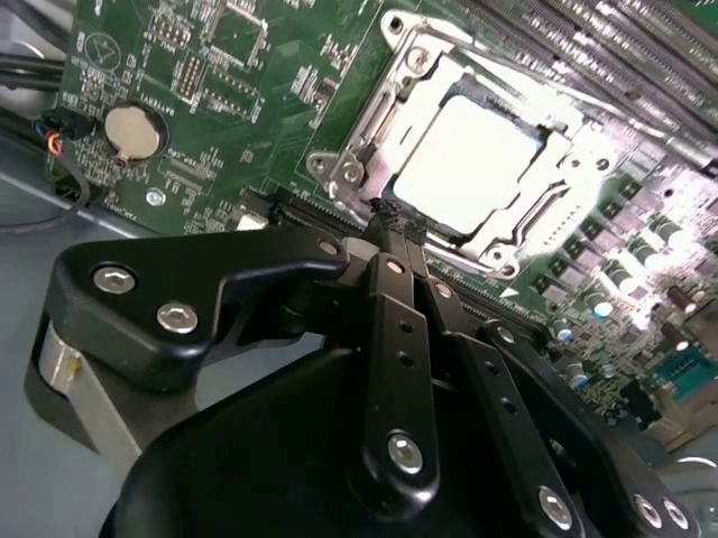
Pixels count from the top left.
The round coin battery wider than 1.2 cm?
Yes.
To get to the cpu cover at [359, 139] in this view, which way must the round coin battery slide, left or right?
right
